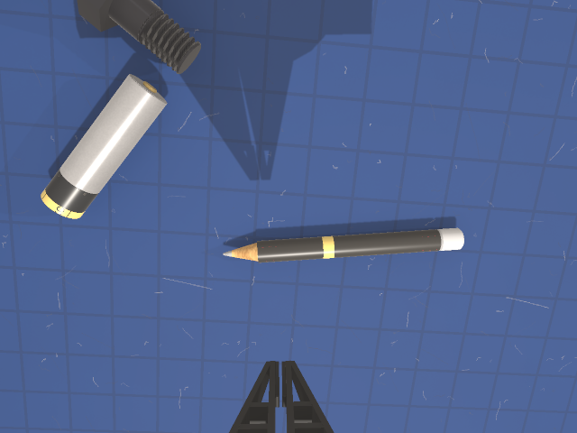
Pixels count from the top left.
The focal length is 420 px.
The direct distance between the pen @ 351,245 and the bolt @ 144,28 works out to one hundred twenty-five millimetres.
The distance from the camera to the battery @ 104,148 is one hundred seventy-two millimetres.
The estimated distance from point 118,359 to the battery @ 104,148 is one hundred ten millimetres.
Relative to the camera, the bolt @ 144,28 sits at a depth of one hundred sixty millimetres.
From the lens, the pen @ 351,245 is about one hundred ninety-six millimetres away.
The straight-line distance between point 294,324 and point 572,20 is one hundred eighty-nine millimetres.
